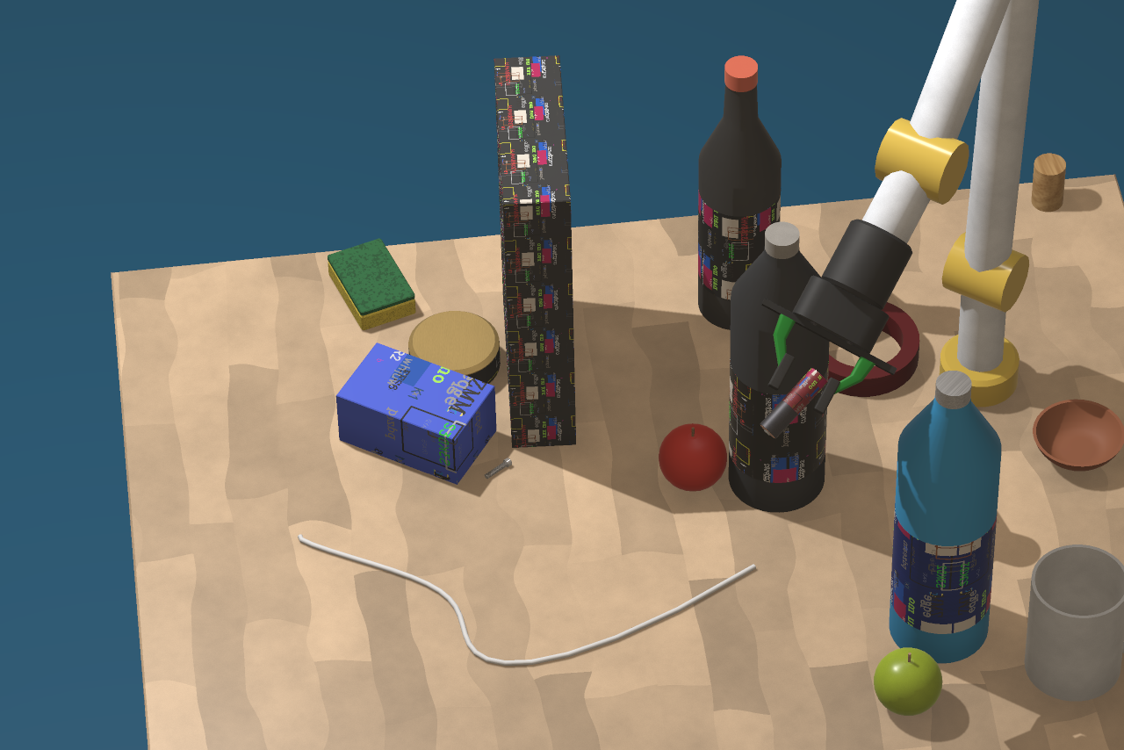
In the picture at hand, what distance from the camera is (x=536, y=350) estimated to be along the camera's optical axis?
419.8 centimetres

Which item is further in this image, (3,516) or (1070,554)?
(3,516)

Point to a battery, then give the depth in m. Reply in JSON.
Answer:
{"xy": [793, 403], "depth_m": 3.901}

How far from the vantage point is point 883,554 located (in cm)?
419.1

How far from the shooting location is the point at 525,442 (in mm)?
4284

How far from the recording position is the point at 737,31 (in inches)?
219.84

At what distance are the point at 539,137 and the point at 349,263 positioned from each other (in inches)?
14.46

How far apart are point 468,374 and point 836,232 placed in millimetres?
410

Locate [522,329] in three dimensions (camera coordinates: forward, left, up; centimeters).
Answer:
(417.7, 3.6, 4.1)

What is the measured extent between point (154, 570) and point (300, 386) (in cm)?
25.8

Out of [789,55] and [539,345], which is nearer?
[539,345]

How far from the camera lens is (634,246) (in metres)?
4.470

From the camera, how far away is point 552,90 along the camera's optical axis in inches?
163.88

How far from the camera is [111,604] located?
4.971 meters

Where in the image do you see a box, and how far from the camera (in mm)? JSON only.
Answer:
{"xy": [536, 250], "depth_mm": 4107}

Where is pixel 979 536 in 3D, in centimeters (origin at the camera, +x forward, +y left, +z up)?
(399.4, -35.8, -13.8)

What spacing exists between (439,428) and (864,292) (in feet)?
1.667

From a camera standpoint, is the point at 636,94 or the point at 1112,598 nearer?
the point at 1112,598

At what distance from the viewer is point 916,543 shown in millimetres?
4000
